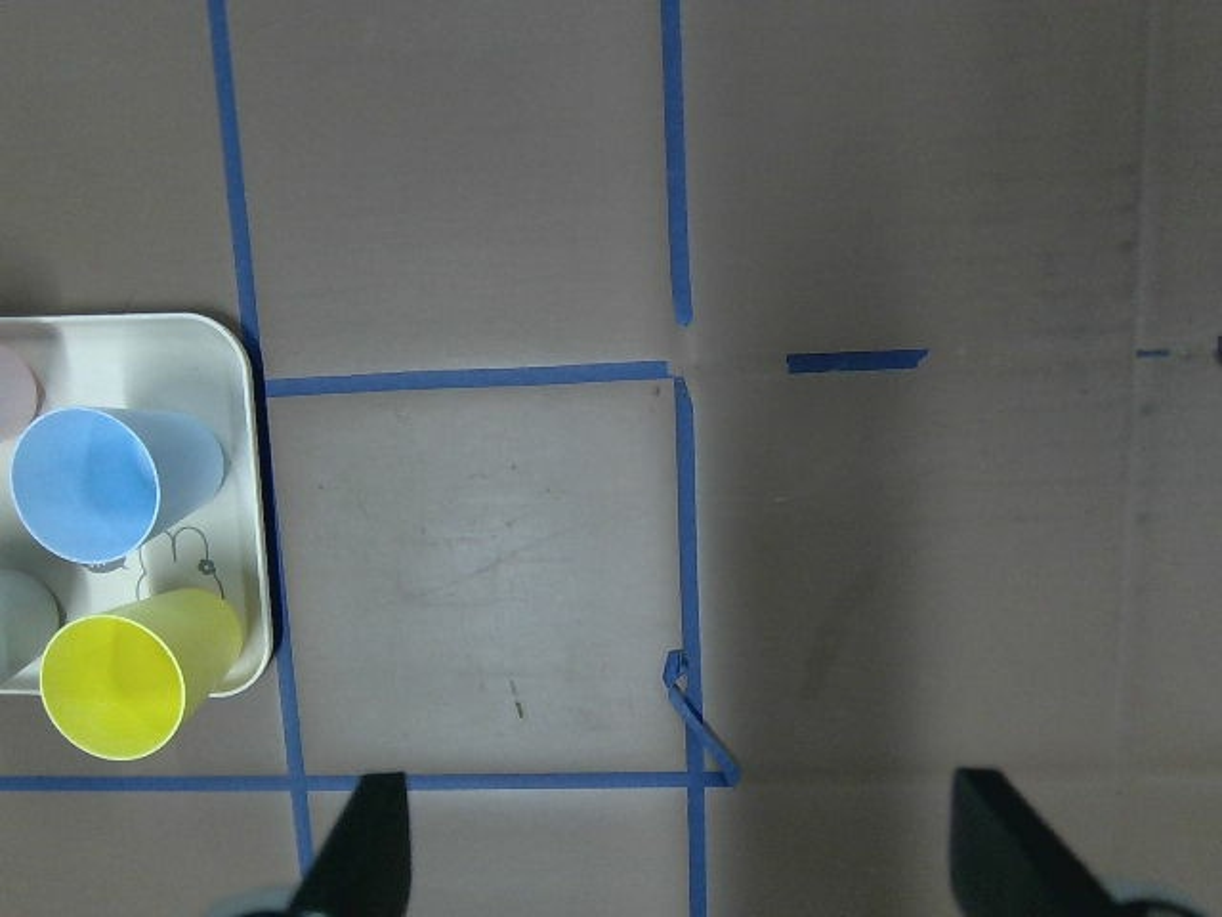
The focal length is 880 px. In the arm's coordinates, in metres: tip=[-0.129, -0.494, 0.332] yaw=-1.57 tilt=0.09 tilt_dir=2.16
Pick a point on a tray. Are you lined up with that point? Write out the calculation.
Tray: at (172, 362)
Going straight down, the gripper lands at: (682, 473)
Gap right in the picture ~ -0.286 m
Gap up in the picture ~ 0.062 m
Picture right, in the arm's axes = (cos(yaw), sin(yaw)) = (cos(-1.57), sin(-1.57)) = (0.001, -1.000)
Picture up, in the arm's axes = (-sin(yaw), cos(yaw)) = (1.000, 0.001)
Move = gap right * picture right + gap up * picture up = -0.286 * (0.001, -1.000) + 0.062 * (1.000, 0.001) = (0.062, 0.286) m
Goal = tip + move = (-0.129, -0.494) + (0.062, 0.286) = (-0.067, -0.208) m
Length of the move = sqrt(0.062**2 + 0.286**2) = 0.293 m
Lined up (within 0.02 m)? 0.293 >= 0.02, so no
